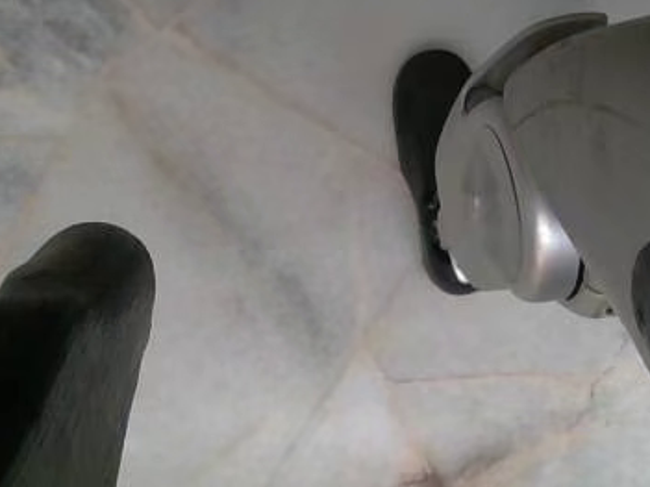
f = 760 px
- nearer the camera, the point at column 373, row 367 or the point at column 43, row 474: the point at column 43, row 474
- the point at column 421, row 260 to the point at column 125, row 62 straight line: 260 mm
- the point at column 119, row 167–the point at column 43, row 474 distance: 515 mm
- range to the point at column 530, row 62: 216 mm
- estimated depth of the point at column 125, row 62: 541 mm
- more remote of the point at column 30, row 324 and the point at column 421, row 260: the point at column 421, row 260
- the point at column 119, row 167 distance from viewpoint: 559 mm
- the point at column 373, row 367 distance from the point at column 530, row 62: 404 mm
